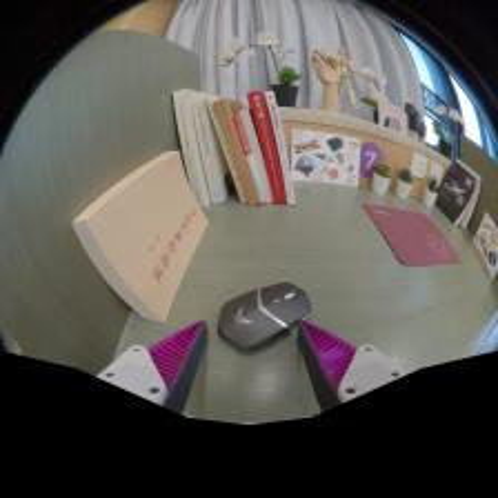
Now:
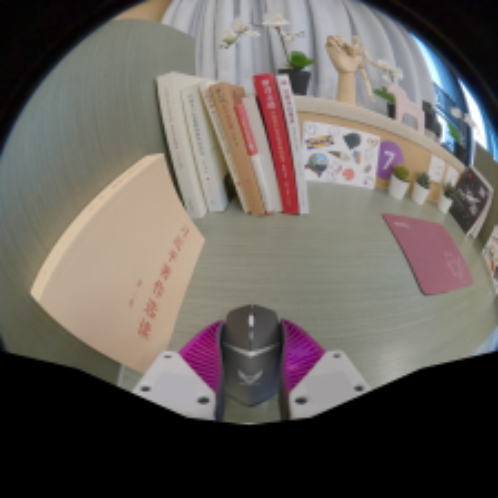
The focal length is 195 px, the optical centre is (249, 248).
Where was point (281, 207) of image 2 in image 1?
[271, 199]
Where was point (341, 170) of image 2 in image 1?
[326, 170]
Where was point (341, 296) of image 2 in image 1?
[320, 260]
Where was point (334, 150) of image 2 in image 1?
[319, 153]
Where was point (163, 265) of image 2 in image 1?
[176, 231]
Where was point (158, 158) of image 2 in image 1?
[174, 155]
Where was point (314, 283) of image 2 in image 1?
[297, 250]
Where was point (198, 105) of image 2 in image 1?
[205, 116]
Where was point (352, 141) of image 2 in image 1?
[335, 144]
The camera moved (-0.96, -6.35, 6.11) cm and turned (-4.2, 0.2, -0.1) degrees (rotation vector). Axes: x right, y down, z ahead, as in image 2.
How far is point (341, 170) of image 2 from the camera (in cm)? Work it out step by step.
In image 1: (326, 170)
Lens distortion: too large to triangulate
Depth by eye: about 41.9 cm
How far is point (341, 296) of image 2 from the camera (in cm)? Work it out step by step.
In image 1: (320, 260)
Lens distortion: too large to triangulate
Depth by eye: about 22.2 cm
